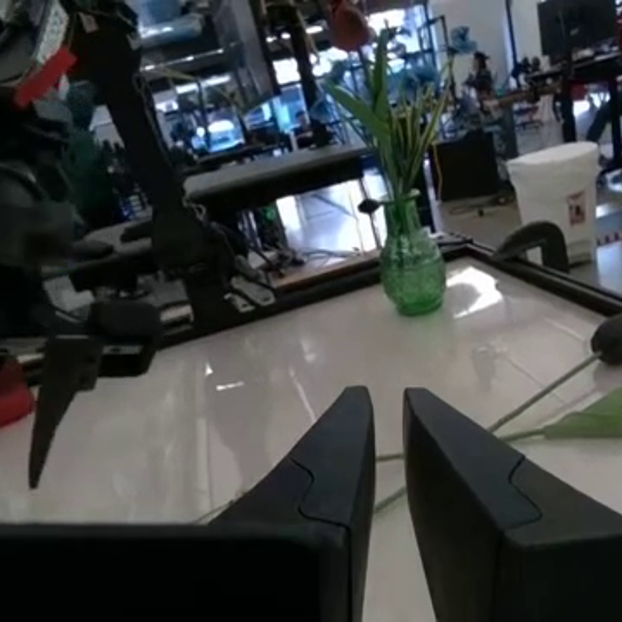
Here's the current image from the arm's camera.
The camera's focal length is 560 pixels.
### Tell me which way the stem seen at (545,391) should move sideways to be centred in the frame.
left

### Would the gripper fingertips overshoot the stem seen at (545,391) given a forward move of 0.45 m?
yes

